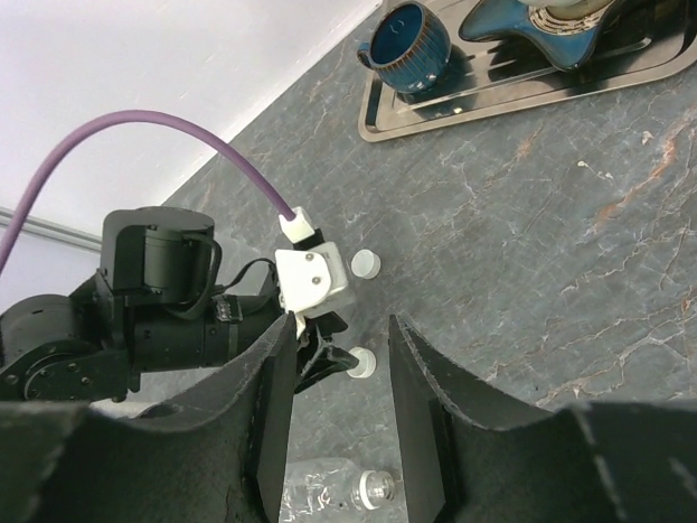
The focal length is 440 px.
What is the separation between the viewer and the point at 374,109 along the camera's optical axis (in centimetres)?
55.2

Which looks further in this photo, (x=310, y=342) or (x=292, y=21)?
(x=292, y=21)

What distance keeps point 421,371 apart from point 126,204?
97.2 cm

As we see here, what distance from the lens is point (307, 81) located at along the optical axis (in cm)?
67.6

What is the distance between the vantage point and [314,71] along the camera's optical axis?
0.669 metres

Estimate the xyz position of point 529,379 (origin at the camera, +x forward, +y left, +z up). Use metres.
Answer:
(0.348, -0.145, -0.094)

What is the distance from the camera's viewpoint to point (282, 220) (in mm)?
304

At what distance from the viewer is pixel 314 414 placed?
1.579 feet

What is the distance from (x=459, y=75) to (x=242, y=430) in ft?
1.607

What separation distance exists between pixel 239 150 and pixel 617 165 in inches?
22.82

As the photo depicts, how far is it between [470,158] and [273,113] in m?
0.390

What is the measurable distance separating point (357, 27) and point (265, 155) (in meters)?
0.232

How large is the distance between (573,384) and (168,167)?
0.794 m

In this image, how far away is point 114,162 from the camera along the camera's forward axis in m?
0.823

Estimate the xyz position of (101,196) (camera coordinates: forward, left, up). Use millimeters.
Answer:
(894, 508, 133)

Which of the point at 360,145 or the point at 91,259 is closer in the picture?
the point at 360,145

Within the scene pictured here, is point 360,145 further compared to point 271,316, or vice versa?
point 360,145

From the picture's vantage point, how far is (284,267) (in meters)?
0.306

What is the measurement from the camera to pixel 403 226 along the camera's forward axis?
0.475 meters

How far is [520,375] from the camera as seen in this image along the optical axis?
0.353m

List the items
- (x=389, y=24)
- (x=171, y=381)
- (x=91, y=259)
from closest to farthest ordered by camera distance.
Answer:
(x=389, y=24), (x=171, y=381), (x=91, y=259)

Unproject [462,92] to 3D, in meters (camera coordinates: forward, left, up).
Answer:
(0.469, -0.123, 0.182)

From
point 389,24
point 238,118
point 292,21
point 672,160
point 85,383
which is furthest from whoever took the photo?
point 238,118
